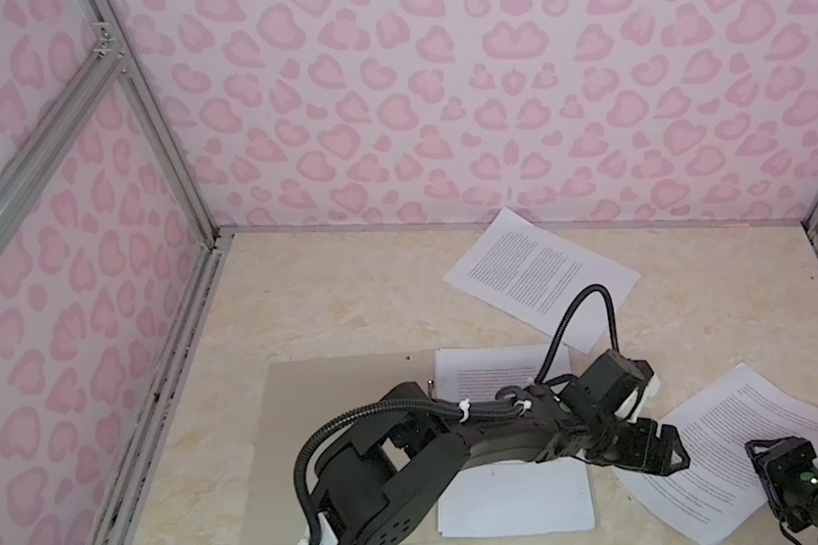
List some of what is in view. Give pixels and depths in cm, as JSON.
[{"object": "white text sheet", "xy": [506, 266], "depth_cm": 117.1}]
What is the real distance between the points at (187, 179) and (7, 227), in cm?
46.3
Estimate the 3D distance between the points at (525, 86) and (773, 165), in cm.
49.2
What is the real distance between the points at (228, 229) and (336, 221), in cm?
21.6
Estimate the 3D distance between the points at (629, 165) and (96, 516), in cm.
103.5
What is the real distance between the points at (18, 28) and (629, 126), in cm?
89.1
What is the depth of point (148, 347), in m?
1.083
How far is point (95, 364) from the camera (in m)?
0.945
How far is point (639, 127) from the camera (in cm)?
110.3
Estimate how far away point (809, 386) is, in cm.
100.2
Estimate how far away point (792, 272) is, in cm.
116.1
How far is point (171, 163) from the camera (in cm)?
111.6
